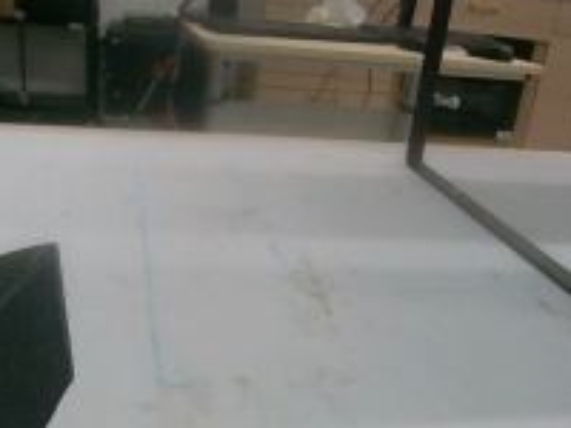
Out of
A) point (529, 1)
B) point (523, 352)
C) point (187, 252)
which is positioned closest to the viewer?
point (523, 352)

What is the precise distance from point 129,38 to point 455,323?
2.00 metres

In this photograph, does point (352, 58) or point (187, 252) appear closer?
point (187, 252)

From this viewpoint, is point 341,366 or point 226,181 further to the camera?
point 226,181

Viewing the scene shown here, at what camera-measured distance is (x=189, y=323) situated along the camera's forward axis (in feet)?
0.67

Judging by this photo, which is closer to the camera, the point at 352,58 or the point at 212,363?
the point at 212,363

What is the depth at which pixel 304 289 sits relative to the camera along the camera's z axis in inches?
9.33

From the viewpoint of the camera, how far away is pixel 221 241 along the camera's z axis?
0.27m

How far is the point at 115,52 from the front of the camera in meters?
2.06

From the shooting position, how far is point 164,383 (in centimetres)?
17.4

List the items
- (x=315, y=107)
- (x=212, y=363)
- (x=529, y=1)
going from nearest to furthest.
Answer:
1. (x=212, y=363)
2. (x=315, y=107)
3. (x=529, y=1)

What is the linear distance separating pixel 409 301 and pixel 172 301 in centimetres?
8.9

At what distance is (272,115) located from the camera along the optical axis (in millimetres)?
1405

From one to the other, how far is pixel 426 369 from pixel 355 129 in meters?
1.15

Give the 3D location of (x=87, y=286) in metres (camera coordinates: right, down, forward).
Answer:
(-0.071, 0.026, 0.220)

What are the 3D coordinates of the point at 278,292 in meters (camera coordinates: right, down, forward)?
(-0.003, 0.029, 0.232)

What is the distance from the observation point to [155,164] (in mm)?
355

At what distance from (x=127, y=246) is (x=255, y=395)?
0.340 feet

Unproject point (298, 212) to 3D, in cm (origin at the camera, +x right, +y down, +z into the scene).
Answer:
(0.6, -0.1, 31.0)

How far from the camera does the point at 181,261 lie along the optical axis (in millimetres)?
247

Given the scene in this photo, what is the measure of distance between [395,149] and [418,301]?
0.23 meters

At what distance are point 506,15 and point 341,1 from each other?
51.8 centimetres

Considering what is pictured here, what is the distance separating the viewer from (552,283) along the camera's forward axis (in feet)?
0.87
